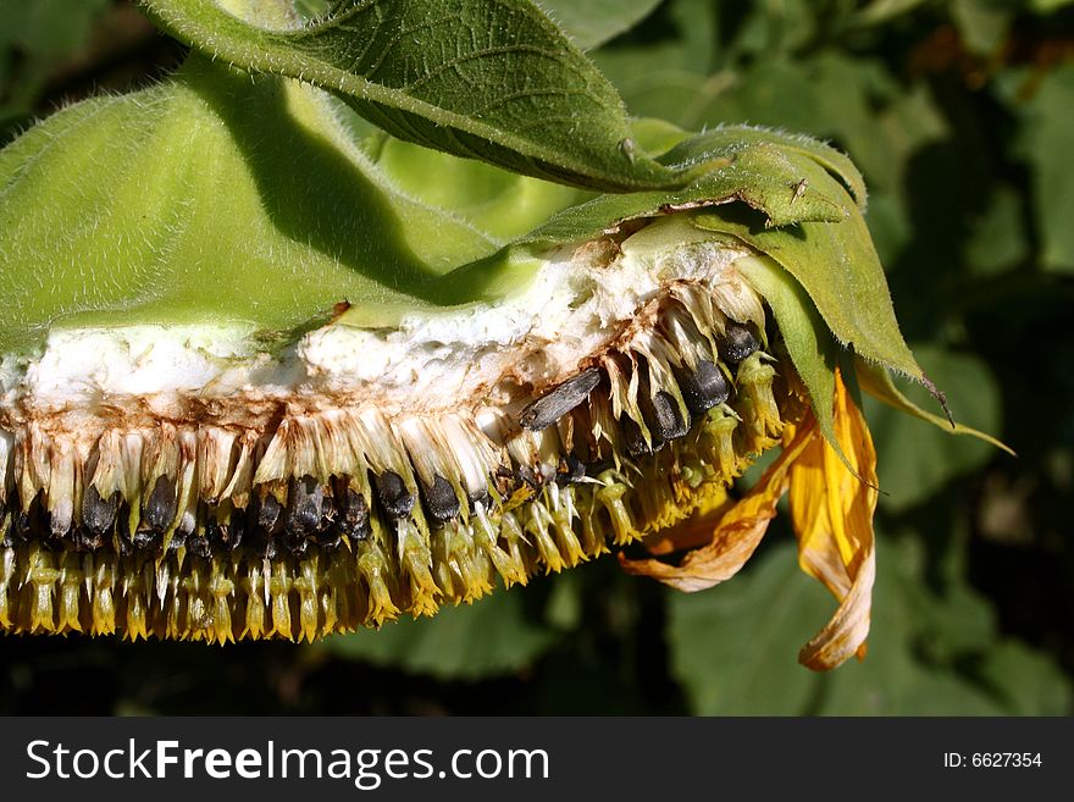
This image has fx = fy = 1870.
Estimate the distance that separates the black sunflower seed at (559, 401) and the green sepal at (906, 405). 4.4 cm
Estimate the distance that separates the spot at pixel (367, 208) and the yellow petal at (839, 529). 7.6 cm
Estimate the distance that separates the spot at pixel (239, 479) and the spot at pixel (658, 300). 5.6 cm
Camera distance of the green sepal at (906, 405)? 23.7 cm
Please tell me the depth of the yellow petal at (839, 529) as seen from the camera. 25.2 cm
If I'm looking through this camera, how far away is the black sunflower seed at (559, 401)? 23.5 cm
depth from camera for the spot at pixel (239, 479) 23.1 cm
